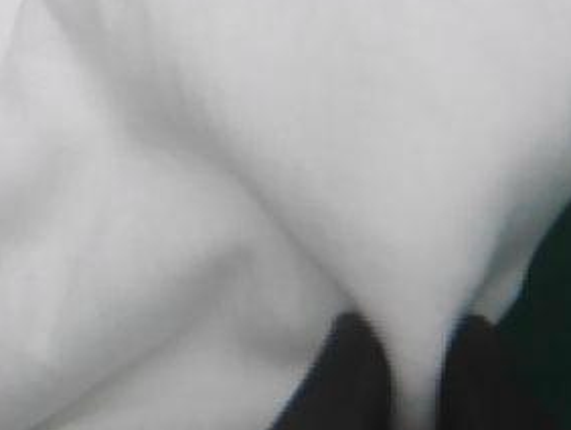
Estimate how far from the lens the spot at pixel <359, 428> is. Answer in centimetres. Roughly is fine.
9 centimetres.
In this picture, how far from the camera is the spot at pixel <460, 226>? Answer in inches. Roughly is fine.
5 inches.
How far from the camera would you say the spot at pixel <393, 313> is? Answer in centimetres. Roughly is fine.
12 centimetres.
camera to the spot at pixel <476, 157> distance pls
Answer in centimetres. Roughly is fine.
12 centimetres.
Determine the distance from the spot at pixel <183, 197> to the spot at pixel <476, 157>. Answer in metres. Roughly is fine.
0.05 metres.
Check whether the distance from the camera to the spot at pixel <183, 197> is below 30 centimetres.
Yes.
